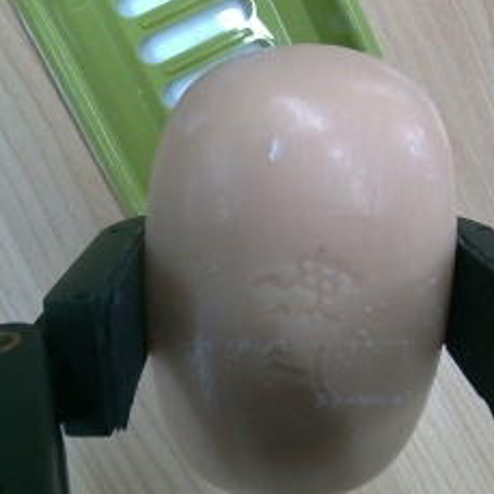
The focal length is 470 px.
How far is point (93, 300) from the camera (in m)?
0.067
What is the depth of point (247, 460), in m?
0.085
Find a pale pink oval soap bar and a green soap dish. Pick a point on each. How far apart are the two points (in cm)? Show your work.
Pale pink oval soap bar: pixel (300, 236), depth ≈ 7.4 cm
Green soap dish: pixel (132, 33), depth ≈ 16.4 cm
Offset in the image plane ≈ 8.8 cm
Depth offset = 16.4 - 7.4 = 9.0 cm
Straight-line distance = √(offset in the image plane² + depth offset²) = √(8.8² + 9.0²) = 12.6 cm
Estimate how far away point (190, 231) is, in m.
0.078
